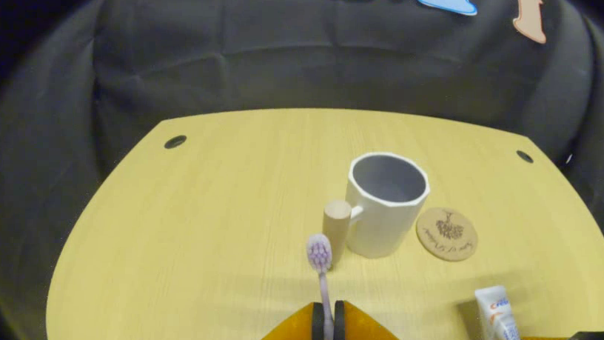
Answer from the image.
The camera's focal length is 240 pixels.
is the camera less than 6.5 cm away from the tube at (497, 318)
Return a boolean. False
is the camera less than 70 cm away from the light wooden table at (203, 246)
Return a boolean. True
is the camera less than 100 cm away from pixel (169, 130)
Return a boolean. True
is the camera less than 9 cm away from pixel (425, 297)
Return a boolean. False
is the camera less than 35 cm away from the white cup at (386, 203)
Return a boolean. True
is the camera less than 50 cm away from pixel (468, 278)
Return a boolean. True
